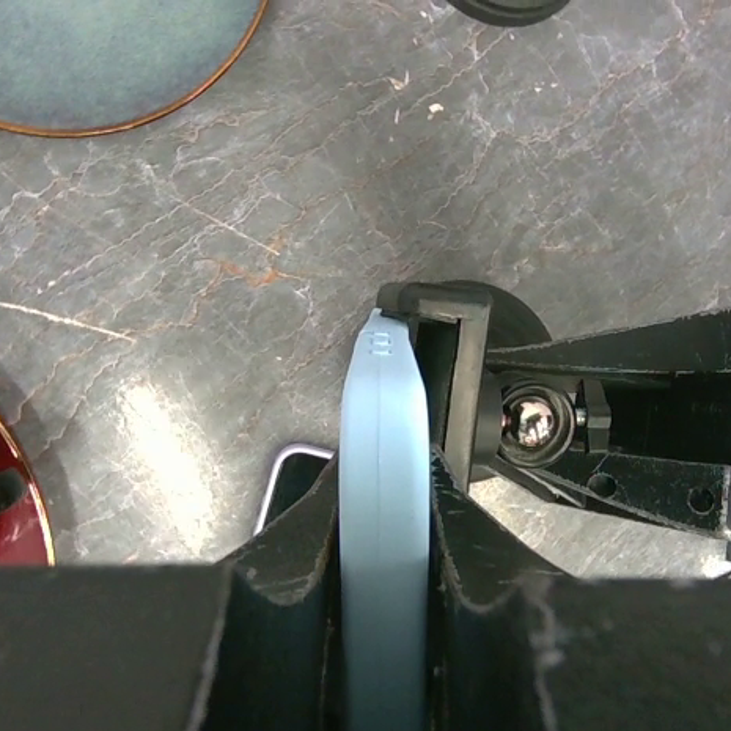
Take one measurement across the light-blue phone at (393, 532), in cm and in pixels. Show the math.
Actual size ≈ 1.3 cm
Endpoints: (338, 532), (428, 532)
Size in the image = 428 − 338 = 90 px
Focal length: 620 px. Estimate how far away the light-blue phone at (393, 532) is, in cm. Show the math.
Depth = focal length × actual size ÷ size in the image = 620 × 1.3 ÷ 90 = 9.0 cm
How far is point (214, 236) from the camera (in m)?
0.33
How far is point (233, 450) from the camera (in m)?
0.34
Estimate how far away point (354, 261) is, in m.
0.35
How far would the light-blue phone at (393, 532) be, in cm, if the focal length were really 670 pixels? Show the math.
Depth = focal length × actual size ÷ size in the image = 670 × 1.3 ÷ 90 = 9.7 cm
